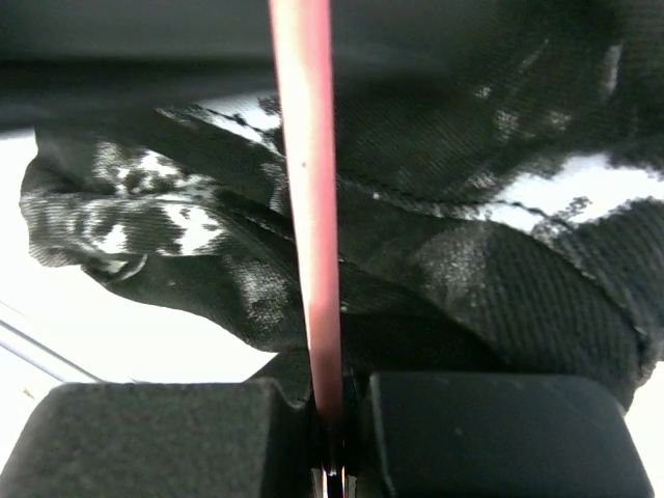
Input: Which is closer to the camera if you compare pixel (585, 29) and pixel (274, 213)? Tell me briefly.
Output: Going with pixel (585, 29).
Input: How far off is pixel (93, 394) from whoever took this picture? A rough figure will do. Tell me briefly.
Output: 0.03 m.
Input: Who is nearer to the camera, pixel (162, 221) or pixel (173, 439)? Answer in a sentence.
Output: Pixel (173, 439) is closer.
Input: Between pixel (102, 313) and pixel (410, 308), which is further from where the shot was taken? Answer in a sentence.
Output: Pixel (102, 313) is further.
Input: Now find how far pixel (102, 313) is from pixel (93, 394). A rough figure will do. Tell me briefly.
Output: 0.18 m
